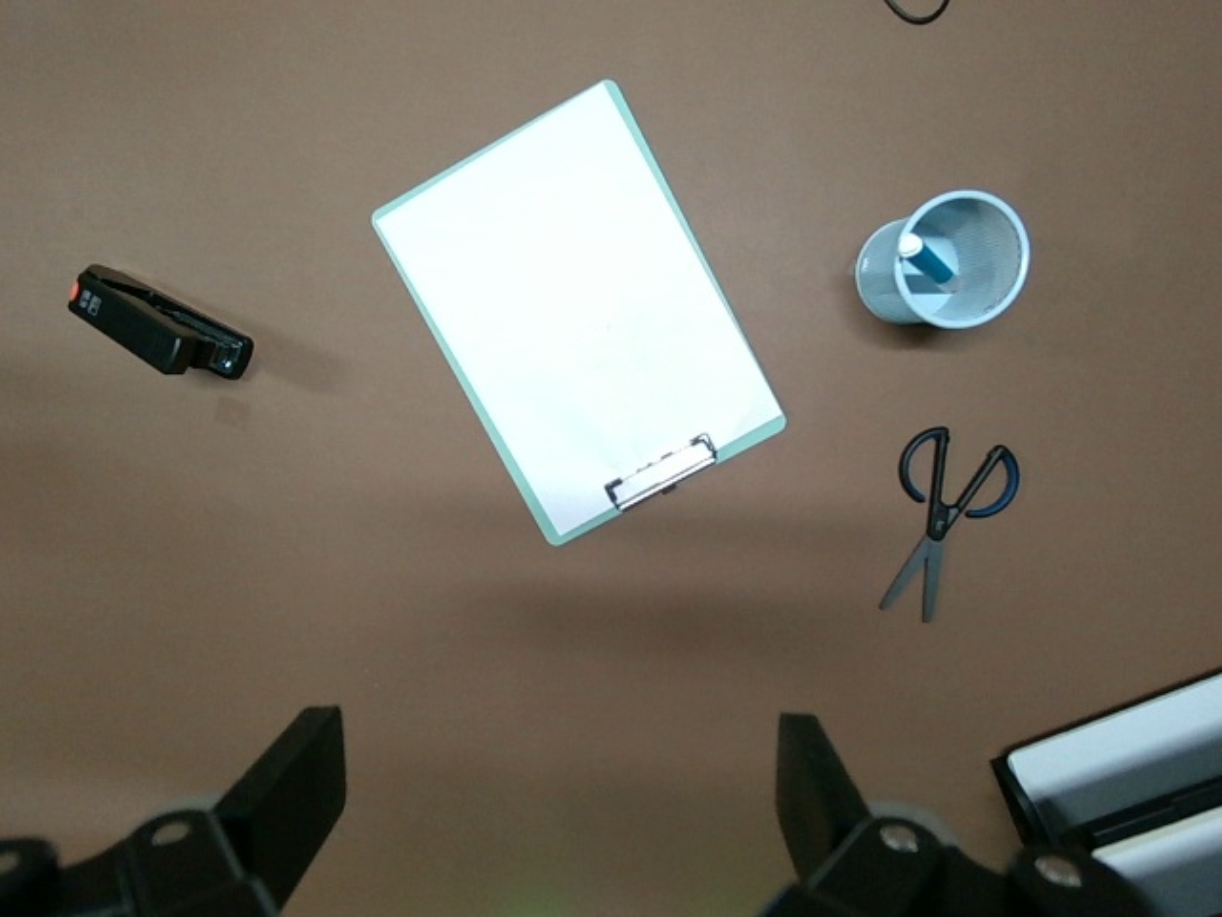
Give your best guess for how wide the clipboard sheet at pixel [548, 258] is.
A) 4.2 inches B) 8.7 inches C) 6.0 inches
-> B)
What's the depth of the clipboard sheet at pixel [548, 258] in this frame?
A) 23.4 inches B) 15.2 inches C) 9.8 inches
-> A)
